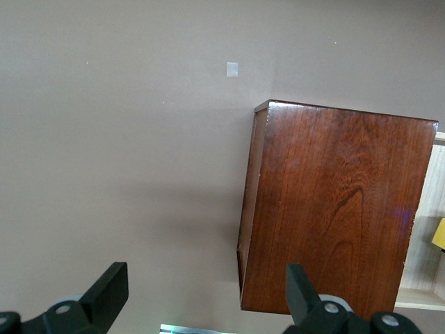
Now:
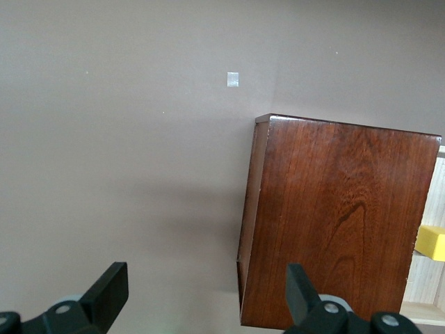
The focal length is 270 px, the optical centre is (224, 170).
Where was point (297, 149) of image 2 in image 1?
[296, 134]
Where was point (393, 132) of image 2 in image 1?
[390, 118]
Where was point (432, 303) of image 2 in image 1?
[429, 289]
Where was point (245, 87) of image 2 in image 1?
[245, 77]
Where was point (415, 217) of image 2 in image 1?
[412, 202]
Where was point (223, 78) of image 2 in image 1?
[222, 69]
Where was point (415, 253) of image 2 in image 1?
[412, 238]
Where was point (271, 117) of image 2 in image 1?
[270, 103]
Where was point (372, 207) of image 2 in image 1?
[370, 192]
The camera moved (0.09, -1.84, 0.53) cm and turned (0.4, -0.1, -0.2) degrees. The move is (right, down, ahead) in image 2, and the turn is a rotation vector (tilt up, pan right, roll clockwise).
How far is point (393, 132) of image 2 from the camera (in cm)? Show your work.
In image 1: (390, 118)
Lens distortion: small
With the camera's turn undone = (390, 118) rotated by (-0.4, 0.1, 0.2) degrees = (391, 120)
Shift in y = 120 - 132 = -12 px
Pixels from centre = 120 - 170 = -50 px
Depth = (focal length * move down - pixels from centre * move ahead) / shift = (270 * (-1.84) - (-50) * 0.53) / (-12) = (-496.8 - (-26.5)) / (-12) = -470.3 / (-12) = 39.2 cm
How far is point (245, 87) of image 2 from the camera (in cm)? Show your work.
In image 1: (245, 77)
Lens distortion: small
With the camera's turn undone = (245, 77) rotated by (-0.4, 0.1, 0.2) degrees = (246, 79)
Shift in y = 79 - 87 = -8 px, too small to triangulate
Estimated depth ~ 58.3 cm
